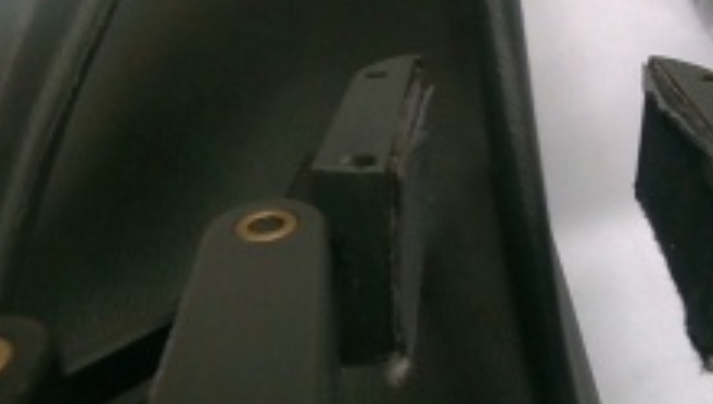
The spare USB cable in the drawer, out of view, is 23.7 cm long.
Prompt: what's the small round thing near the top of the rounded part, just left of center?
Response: a brass-colored ring with a hole

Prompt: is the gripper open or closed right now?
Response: It's open, with a gap between the two fingertips.

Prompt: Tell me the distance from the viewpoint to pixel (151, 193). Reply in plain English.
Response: Along the camera's viewing axis, pixel (151, 193) is 14.7 cm out.

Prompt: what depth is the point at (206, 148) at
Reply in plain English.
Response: The image puts the point at (206, 148) at a depth of 15.1 cm.

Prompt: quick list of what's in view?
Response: gripper parts, a dark object with raised edges, a white surface

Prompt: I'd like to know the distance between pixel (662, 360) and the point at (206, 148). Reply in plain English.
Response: Pixel (662, 360) and the point at (206, 148) sit about 10.1 cm from each other.

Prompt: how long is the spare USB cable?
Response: 23.7 cm

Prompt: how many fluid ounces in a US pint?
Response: There are 16 US fluid ounces in a US pint.

